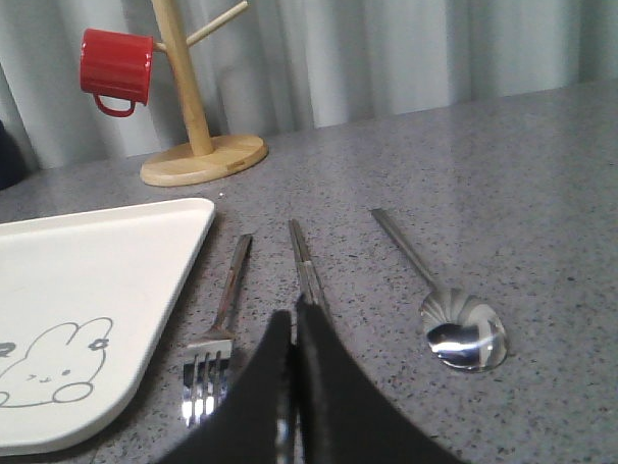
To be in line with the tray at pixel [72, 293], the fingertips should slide 154 mm to the left.
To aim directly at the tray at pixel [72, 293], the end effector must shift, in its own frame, down.
